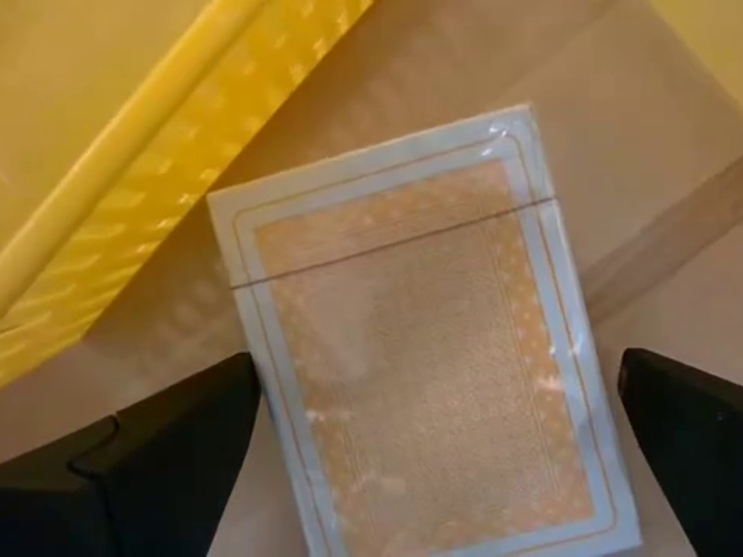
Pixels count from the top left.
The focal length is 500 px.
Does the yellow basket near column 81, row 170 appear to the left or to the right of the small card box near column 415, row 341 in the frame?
left

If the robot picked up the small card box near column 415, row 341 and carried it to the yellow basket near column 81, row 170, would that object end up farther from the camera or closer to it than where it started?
closer

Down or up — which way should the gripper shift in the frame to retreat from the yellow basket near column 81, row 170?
down

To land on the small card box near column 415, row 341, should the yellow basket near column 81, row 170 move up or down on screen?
down

